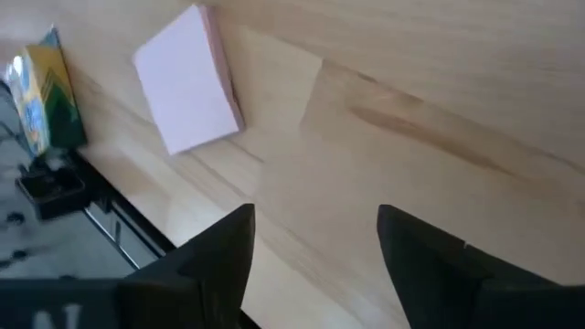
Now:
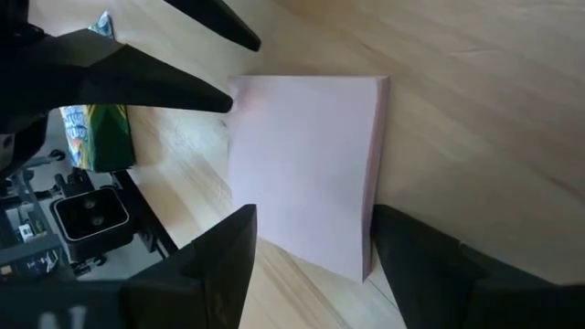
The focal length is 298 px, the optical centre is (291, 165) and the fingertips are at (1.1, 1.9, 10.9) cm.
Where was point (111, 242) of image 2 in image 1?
[69, 205]
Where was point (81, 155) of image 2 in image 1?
[38, 143]
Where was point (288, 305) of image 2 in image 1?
[201, 195]
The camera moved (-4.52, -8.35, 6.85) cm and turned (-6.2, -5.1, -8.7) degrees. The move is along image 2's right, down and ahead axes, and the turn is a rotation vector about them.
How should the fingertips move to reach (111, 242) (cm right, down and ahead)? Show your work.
Match in image 1: (69, 205)
Lens distortion: small
Without the rotation = (69, 205) rotated by (6.2, 5.1, 8.7) degrees = (107, 141)
Parallax in y = 141 − 242 = -101 px
Pixels from centre = 141 − 165 = -24 px
Depth = (focal length × move down − pixels from centre × move ahead) / parallax = (298 × (-8.35) − (-24) × 6.85) / (-101) = (-2488.3 − (-164.4)) / (-101) = -2323.9 / (-101) = 23.0 cm
Right of the camera ≈ -14.0 cm
Down from the camera ≈ 6.1 cm
From the fingertips = (right, down, depth) − fingertips = (-14.0, 6.1, 23.0) − (1.1, 1.9, 10.9) = (-15.1, 4.2, 12.1) cm
Between the fingers? no
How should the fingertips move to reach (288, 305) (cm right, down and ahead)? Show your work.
Match in image 1: (201, 195)
Lens distortion: small
Without the rotation = (201, 195) rotated by (6.2, 5.1, 8.7) degrees = (228, 151)
Parallax in y = 151 − 305 = -154 px
Pixels from centre = 151 − 165 = -14 px
Depth = (focal length × move down − pixels from centre × move ahead) / parallax = (298 × (-8.35) − (-14) × 6.85) / (-154) = (-2488.3 − (-95.9)) / (-154) = -2392.4 / (-154) = 15.5 cm
Right of the camera = (x − centre x) × depth / focal length = (288 − 291) × 15.5 / 298 = -0.2 cm
Down from the camera = (y − centre y) × depth / focal length = (305 − 165) × 15.5 / 298 = 7.3 cm
From the fingertips = (right, down, depth) − fingertips = (-0.2, 7.3, 15.5) − (1.1, 1.9, 10.9) = (-1.3, 5.4, 4.6) cm
Between the fingers? no
